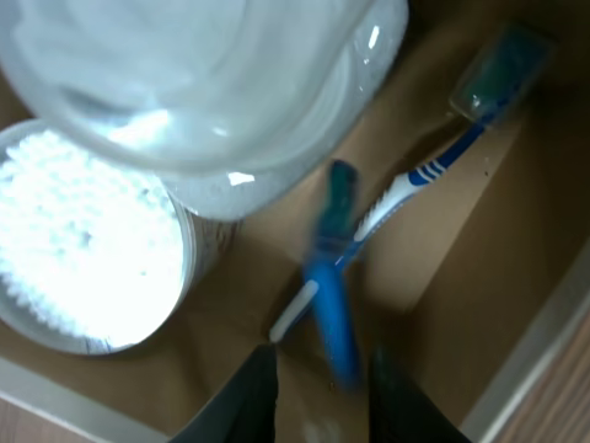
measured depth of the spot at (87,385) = 14.1 cm
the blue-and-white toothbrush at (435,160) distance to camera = 18.4 cm
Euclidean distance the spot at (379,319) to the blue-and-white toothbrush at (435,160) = 9.1 cm
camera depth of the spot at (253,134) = 8.3 cm
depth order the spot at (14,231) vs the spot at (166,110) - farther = the spot at (14,231)
